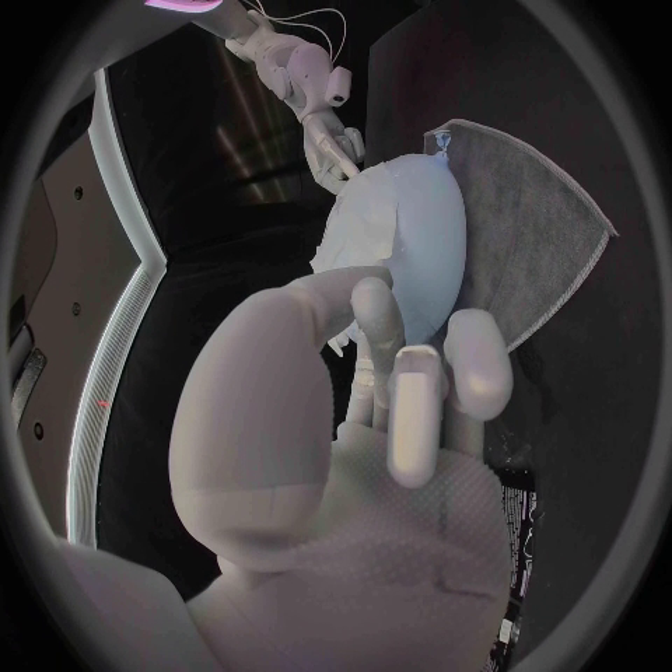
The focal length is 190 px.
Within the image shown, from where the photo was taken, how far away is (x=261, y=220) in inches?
44.91

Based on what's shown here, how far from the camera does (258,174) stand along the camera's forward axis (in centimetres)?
90.7

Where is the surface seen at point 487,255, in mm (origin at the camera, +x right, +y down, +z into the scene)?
(146, -64, 145)

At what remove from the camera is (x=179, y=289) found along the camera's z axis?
1089 mm

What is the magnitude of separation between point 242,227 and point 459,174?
137.4cm

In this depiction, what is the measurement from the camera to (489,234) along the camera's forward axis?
0.139 metres

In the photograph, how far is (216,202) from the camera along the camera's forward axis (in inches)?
38.62

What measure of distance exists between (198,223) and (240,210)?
1.152ft

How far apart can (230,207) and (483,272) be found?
1.389 metres

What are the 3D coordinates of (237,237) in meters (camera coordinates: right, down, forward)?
(-0.745, -0.596, 1.215)

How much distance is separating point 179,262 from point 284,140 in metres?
1.173

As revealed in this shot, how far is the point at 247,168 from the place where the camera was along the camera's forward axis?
0.868 m

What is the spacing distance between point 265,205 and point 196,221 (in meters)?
0.539

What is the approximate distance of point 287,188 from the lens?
3.284ft

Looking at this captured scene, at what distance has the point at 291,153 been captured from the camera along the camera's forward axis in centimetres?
84.1

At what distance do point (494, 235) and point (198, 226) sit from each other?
5.235 feet

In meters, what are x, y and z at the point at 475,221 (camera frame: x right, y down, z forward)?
(0.141, -0.096, 0.152)

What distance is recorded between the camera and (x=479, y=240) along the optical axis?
5.97 inches

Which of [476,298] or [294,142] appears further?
[294,142]
